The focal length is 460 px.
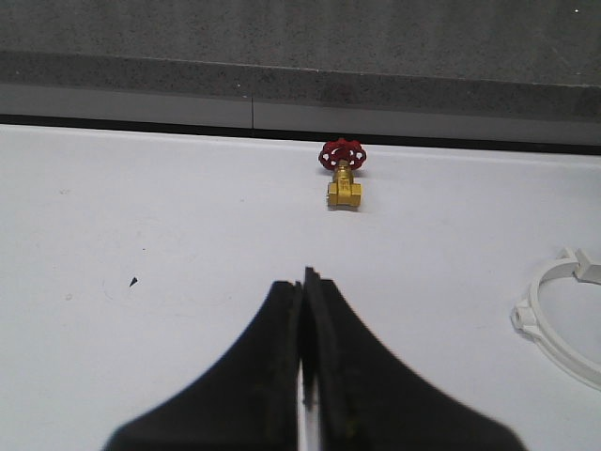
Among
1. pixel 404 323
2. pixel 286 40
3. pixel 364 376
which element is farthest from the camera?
pixel 286 40

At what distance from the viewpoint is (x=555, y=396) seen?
1.118ft

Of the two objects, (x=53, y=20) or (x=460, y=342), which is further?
(x=53, y=20)

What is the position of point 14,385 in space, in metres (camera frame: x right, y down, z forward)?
(-0.203, 0.128, 0.328)

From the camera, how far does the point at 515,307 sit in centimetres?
38.8

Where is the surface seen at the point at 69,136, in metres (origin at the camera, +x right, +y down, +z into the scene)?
(-0.277, -0.081, 0.556)

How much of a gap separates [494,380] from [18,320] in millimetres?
371

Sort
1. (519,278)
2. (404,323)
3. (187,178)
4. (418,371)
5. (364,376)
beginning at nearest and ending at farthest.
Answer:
(364,376) < (418,371) < (404,323) < (519,278) < (187,178)

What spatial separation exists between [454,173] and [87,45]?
1.449 ft

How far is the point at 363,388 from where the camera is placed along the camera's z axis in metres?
0.071

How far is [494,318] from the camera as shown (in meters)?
0.390

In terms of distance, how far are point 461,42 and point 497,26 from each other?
89 millimetres

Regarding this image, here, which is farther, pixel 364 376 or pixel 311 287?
pixel 311 287

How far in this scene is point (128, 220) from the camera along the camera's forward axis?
1.494ft

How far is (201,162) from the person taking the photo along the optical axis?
1.742 feet

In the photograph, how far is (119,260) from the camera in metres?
0.416

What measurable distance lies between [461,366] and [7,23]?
623 millimetres

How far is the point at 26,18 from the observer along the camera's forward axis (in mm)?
573

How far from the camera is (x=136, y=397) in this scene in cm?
32.6

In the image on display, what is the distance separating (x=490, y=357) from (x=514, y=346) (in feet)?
0.081

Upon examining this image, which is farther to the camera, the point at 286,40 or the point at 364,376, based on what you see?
the point at 286,40

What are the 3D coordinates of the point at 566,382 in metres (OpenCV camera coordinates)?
(0.200, 0.134, 0.349)

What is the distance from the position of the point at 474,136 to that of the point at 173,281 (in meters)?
0.395
